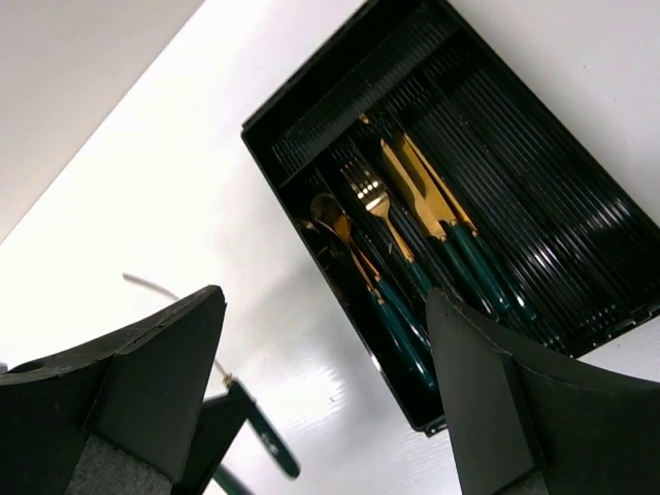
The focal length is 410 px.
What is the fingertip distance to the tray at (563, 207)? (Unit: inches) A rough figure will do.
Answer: 10
